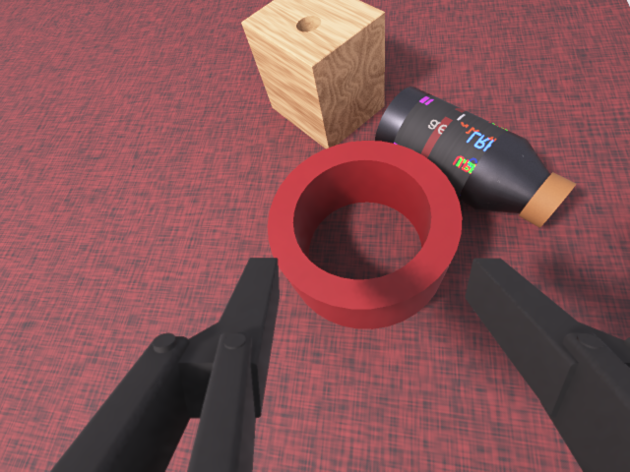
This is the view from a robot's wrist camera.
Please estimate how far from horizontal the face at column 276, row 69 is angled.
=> approx. 90 deg
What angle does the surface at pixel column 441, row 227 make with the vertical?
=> approx. 90 deg
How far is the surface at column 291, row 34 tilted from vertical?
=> approx. 89 deg
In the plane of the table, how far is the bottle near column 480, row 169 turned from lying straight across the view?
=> approx. 44 deg
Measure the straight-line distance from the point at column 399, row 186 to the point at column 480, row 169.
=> approx. 4.7 centimeters
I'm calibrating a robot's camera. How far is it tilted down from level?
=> approx. 62 deg
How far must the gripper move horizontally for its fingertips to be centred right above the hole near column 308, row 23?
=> approx. 18.9 centimeters
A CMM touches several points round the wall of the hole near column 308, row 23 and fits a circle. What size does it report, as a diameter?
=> approx. 1.7 centimeters
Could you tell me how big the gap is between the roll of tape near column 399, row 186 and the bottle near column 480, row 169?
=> approx. 0.6 centimeters
